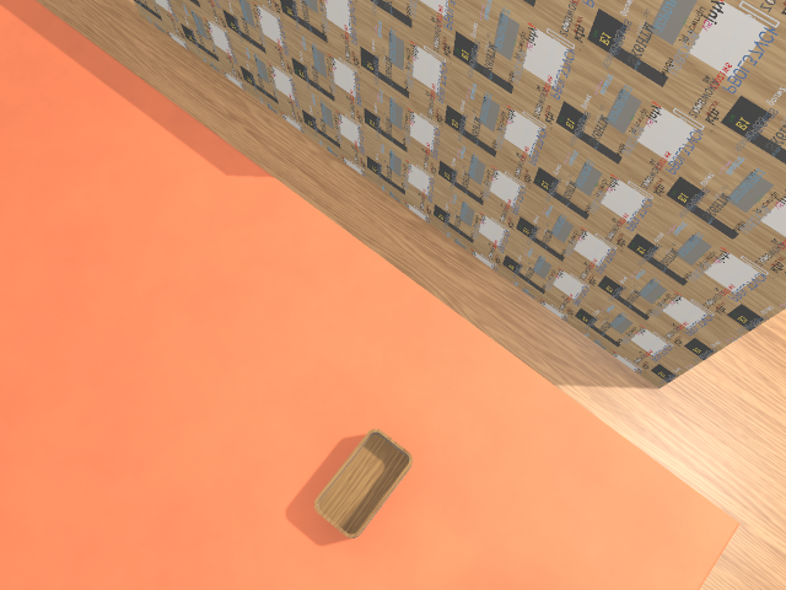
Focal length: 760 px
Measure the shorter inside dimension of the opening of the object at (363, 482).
37 millimeters
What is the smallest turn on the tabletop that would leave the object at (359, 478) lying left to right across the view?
52 deg
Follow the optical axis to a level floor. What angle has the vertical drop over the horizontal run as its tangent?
71 deg
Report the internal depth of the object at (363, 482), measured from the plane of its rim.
14 millimeters
